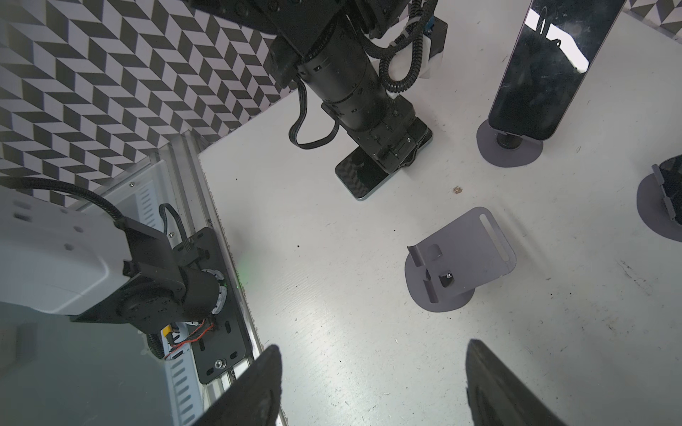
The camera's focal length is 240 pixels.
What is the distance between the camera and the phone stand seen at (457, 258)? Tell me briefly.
I'd estimate 8.8 inches.
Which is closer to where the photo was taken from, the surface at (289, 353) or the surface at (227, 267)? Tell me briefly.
Going with the surface at (289, 353).
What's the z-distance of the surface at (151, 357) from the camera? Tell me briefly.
13.5 inches from the camera.
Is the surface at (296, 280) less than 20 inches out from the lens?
yes
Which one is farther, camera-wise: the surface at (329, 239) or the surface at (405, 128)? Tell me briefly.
The surface at (329, 239) is the more distant one.
